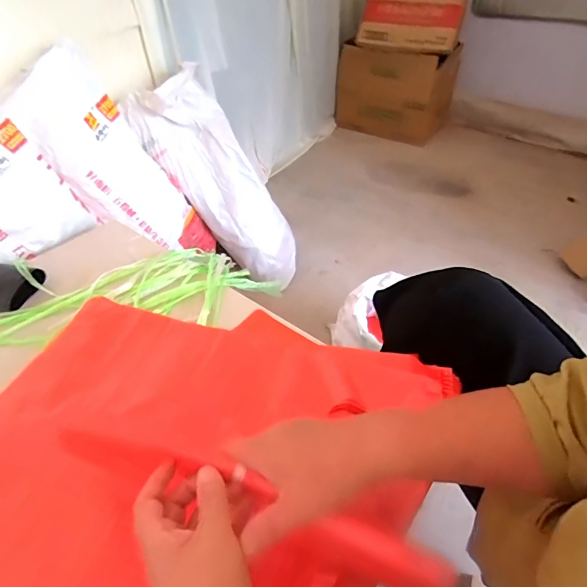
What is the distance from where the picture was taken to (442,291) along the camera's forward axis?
576 mm

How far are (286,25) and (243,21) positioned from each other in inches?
11.05

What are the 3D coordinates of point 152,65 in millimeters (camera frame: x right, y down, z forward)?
(-418, -677, 1154)

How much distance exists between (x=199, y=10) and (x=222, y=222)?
29.56 inches

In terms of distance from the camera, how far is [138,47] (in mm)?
1095

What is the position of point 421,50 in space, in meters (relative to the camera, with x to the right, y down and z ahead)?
(0.544, -1.031, 1.646)

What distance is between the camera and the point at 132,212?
102.1cm

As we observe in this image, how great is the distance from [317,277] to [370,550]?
1.08 m

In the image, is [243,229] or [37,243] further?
[243,229]

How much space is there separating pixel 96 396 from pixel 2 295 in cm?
30.3

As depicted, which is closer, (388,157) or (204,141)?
(204,141)

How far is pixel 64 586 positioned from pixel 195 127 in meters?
1.06

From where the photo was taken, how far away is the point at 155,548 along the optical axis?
27.7cm

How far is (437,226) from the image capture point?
5.199 feet

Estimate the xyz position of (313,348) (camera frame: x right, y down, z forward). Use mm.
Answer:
(28, 79, 553)

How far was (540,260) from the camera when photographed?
1.31 meters

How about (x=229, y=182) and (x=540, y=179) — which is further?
(x=540, y=179)

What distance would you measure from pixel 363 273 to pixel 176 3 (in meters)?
1.07

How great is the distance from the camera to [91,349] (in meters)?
0.55

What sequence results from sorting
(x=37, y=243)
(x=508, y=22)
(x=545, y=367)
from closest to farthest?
1. (x=545, y=367)
2. (x=37, y=243)
3. (x=508, y=22)

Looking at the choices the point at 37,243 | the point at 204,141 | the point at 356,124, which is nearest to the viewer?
the point at 37,243

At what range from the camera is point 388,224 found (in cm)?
157.8

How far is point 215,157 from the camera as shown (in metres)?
1.14
